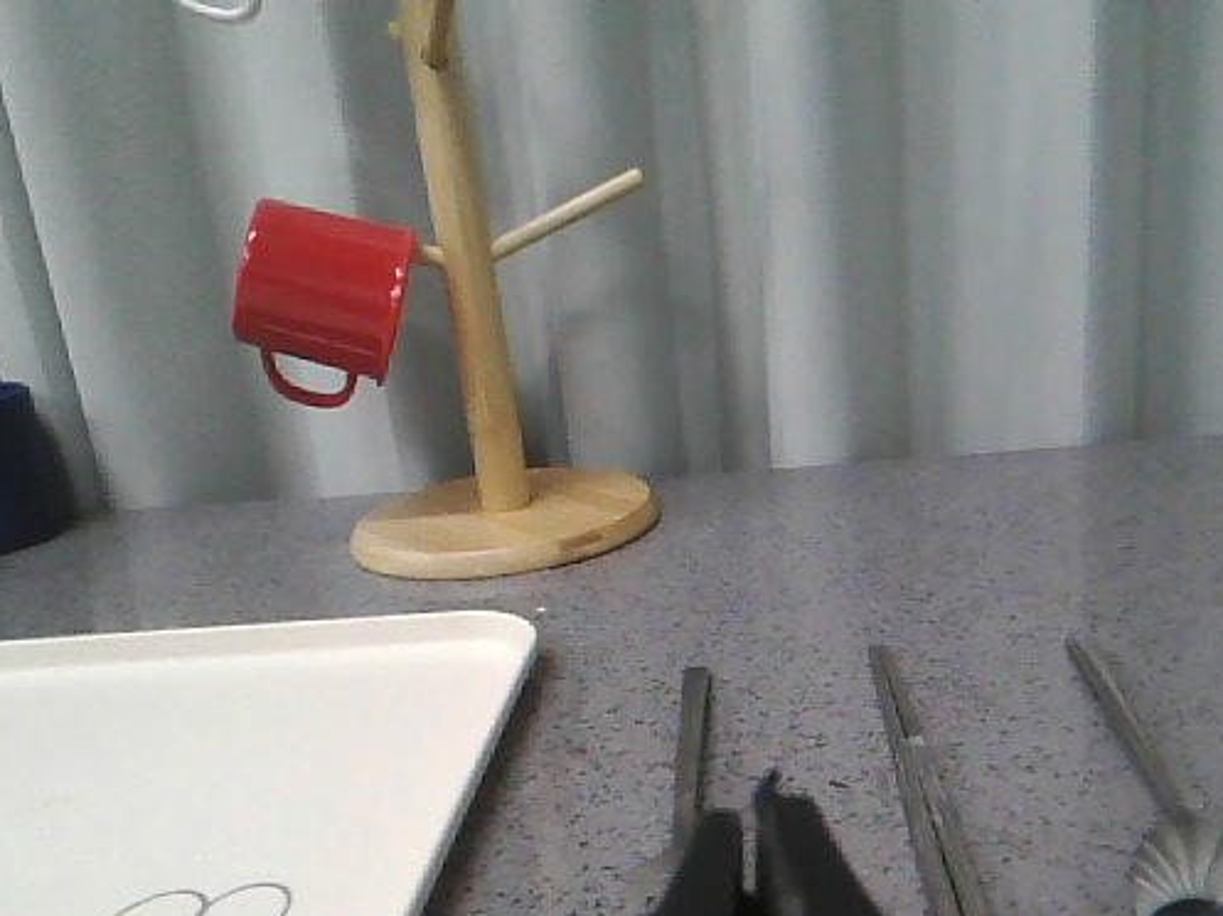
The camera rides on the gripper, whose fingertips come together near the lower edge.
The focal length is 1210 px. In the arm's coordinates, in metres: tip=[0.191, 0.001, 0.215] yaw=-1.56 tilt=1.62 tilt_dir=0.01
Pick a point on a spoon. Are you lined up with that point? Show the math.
Spoon: pixel (1221, 909)
Spot straight below the gripper: below the picture
Gap right in the picture ≈ 0.094 m
Gap up in the picture ≈ 0.139 m
Picture right, in the arm's axes = (cos(yaw), sin(yaw)) = (cos(-1.56), sin(-1.56)) = (0.011, -1.000)
Picture up, in the arm's axes = (-sin(yaw), cos(yaw)) = (1.000, 0.011)
Move = gap right × picture right + gap up × picture up = 0.094 × (0.011, -1.000) + 0.139 × (1.000, 0.011) = (0.140, -0.092) m
New position = tip + move = (0.191, 0.001) + (0.140, -0.092) = (0.331, -0.091) m
Length of the move = √(0.140² + (-0.092)²) = 0.168 m
Lined up (within 0.02 m)? 0.168 ≥ 0.02, so no
